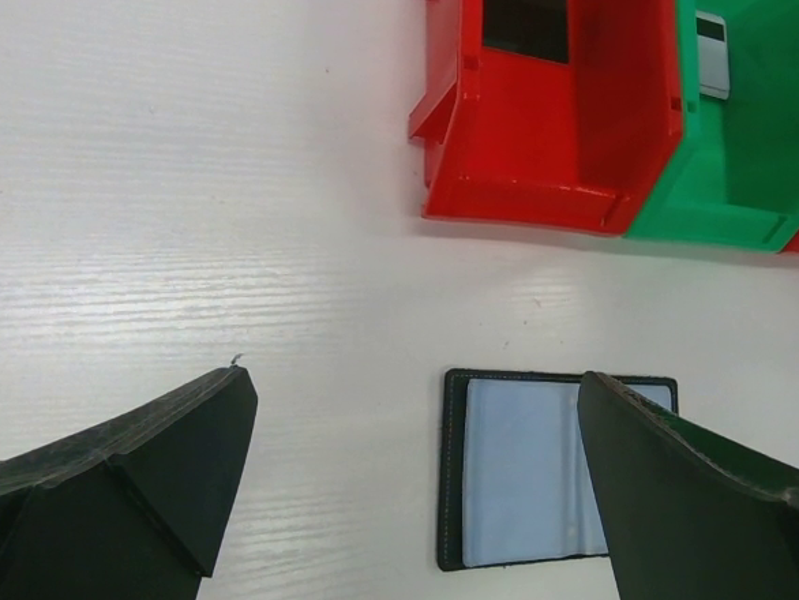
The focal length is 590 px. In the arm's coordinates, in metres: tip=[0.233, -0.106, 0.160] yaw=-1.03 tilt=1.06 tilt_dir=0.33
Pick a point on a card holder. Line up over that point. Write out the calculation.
Card holder: pixel (518, 516)
Spot straight below the gripper: (317, 387)
Offset right in the picture ≈ 0.110 m
Offset up in the picture ≈ -0.069 m
Picture right, in the arm's axes = (cos(yaw), sin(yaw)) = (cos(-1.03), sin(-1.03)) = (0.515, -0.857)
Picture up, in the arm's axes = (-sin(yaw), cos(yaw)) = (0.857, 0.515)
Move = offset right × picture right + offset up × picture up = 0.110 × (0.515, -0.857) + (-0.069) × (0.857, 0.515) = (-0.002, -0.130) m
New position = tip + move = (0.233, -0.106) + (-0.002, -0.130) = (0.231, -0.236) m
Distance to move = √((-0.002)² + (-0.130)²) = 0.130 m
Already lined up (within 0.02 m)? 0.130 ≥ 0.02, so no
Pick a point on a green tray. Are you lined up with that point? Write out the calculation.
Green tray: pixel (758, 164)
Spot straight below the gripper: (317, 387)
Offset right in the picture ≈ 0.277 m
Offset up in the picture ≈ 0.146 m
Picture right, in the arm's axes = (cos(yaw), sin(yaw)) = (cos(-1.03), sin(-1.03)) = (0.515, -0.857)
Picture up, in the arm's axes = (-sin(yaw), cos(yaw)) = (0.857, 0.515)
Move = offset right × picture right + offset up × picture up = 0.277 × (0.515, -0.857) + 0.146 × (0.857, 0.515) = (0.268, -0.162) m
New position = tip + move = (0.233, -0.106) + (0.268, -0.162) = (0.501, -0.268) m
Distance to move = √(0.268² + (-0.162)²) = 0.313 m
Lined up (within 0.02 m)? 0.313 ≥ 0.02, so no
